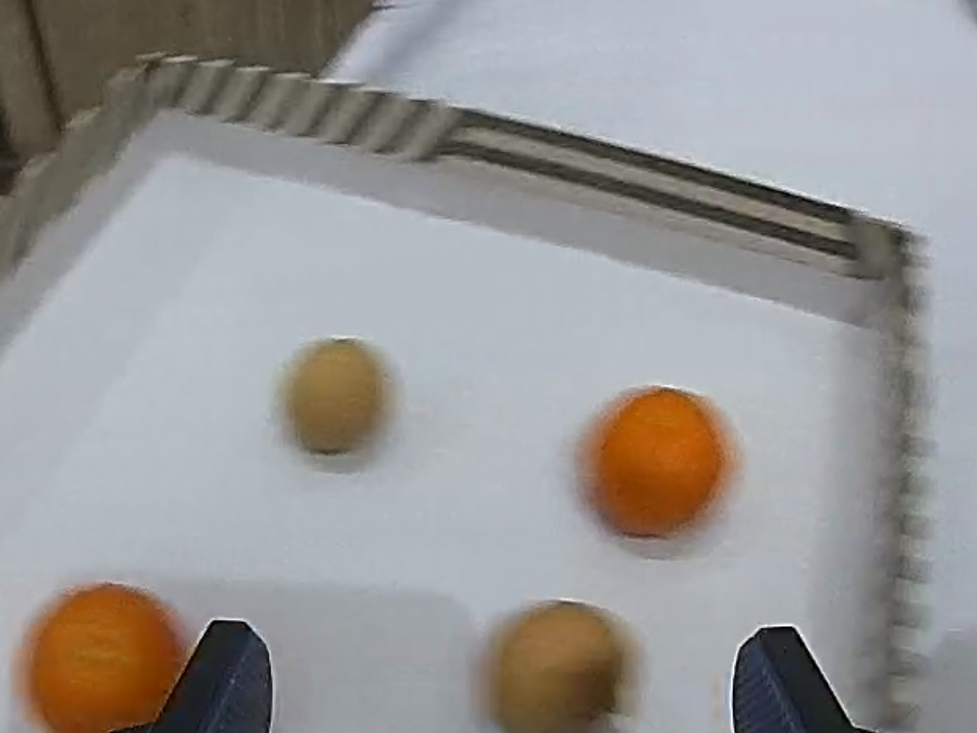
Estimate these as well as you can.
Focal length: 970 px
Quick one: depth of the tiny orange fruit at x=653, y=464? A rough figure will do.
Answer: 8 in, roughly.
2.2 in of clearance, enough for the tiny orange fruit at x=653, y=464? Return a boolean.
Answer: true
